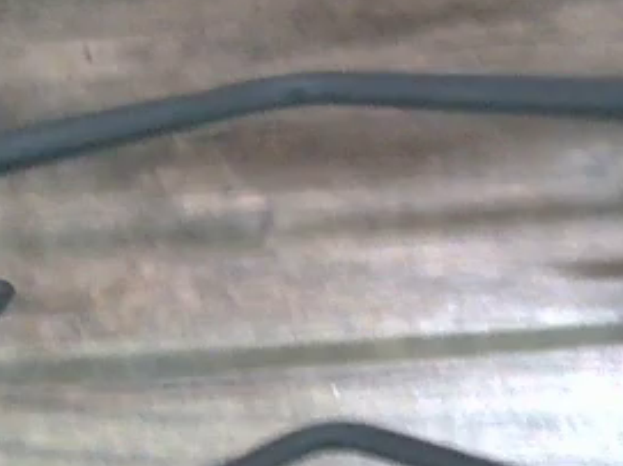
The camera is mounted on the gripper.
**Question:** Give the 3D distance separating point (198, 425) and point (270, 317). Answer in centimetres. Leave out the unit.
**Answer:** 2.3

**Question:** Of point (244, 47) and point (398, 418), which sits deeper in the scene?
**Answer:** point (398, 418)

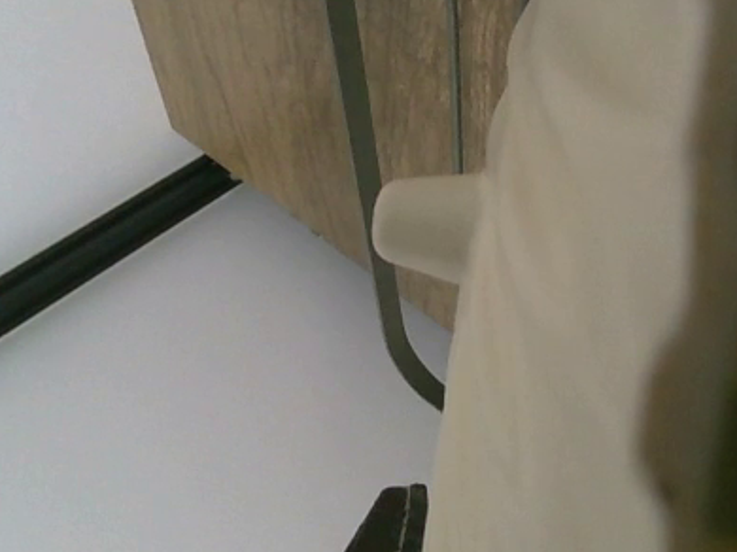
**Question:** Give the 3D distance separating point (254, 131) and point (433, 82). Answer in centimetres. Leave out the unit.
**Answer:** 21.1

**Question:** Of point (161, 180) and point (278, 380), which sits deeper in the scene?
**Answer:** point (161, 180)

